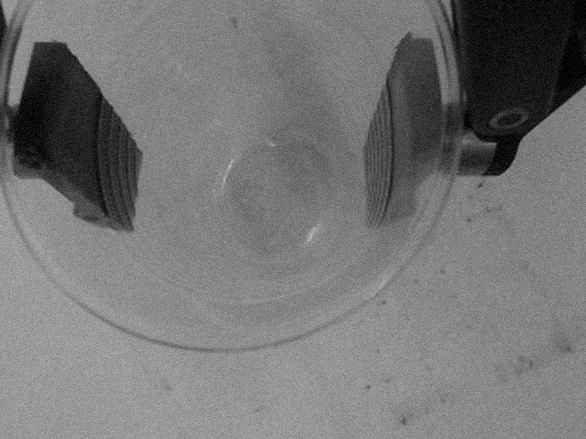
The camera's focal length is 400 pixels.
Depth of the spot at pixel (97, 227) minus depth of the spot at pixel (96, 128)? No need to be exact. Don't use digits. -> Seventy-two millimetres
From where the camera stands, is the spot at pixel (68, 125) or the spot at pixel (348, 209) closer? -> The spot at pixel (68, 125)
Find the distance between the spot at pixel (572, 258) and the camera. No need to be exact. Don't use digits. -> One hundred fifty-one millimetres
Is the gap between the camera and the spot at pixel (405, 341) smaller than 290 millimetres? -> Yep
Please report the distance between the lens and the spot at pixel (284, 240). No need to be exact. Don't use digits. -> One hundred fifty-three millimetres
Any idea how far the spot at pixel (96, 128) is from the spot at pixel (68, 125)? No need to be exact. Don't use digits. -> Eleven millimetres
